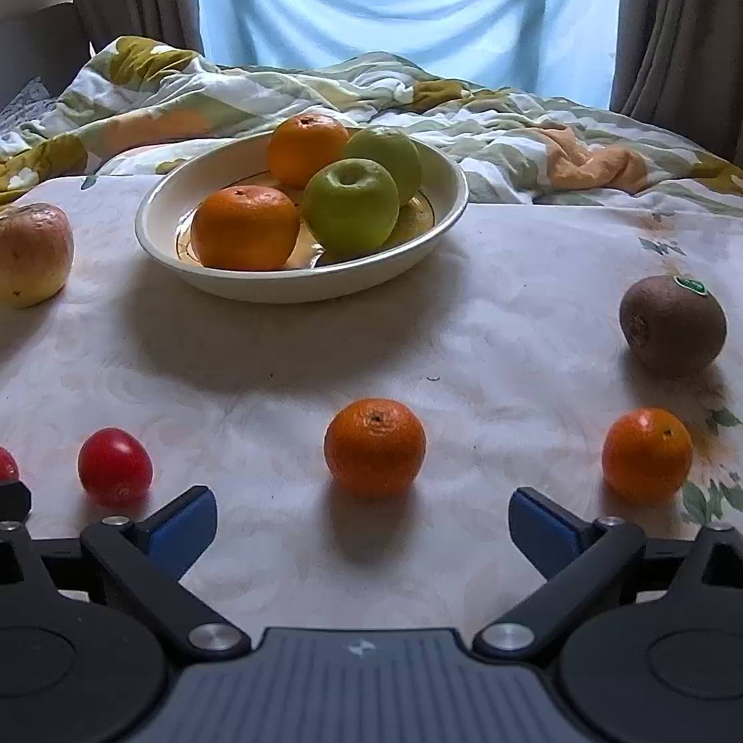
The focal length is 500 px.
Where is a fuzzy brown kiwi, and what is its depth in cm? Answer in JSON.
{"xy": [672, 324], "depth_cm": 19.1}
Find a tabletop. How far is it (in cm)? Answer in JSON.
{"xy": [486, 338], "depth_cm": 23.3}
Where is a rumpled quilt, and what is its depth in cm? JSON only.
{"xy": [252, 90], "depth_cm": 85.9}
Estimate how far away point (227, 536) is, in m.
0.170
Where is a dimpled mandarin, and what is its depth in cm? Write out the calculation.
Pixel: (375, 445)
Opposite edges: (324, 448), (425, 448)
Apparent size = 425 - 324 = 101 px
Actual size ≈ 3.6 cm
Distance = focal length · actual size / apparent size = 500 · 3.6 / 101 = 17.8 cm
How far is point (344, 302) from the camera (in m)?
0.252
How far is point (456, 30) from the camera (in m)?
1.189
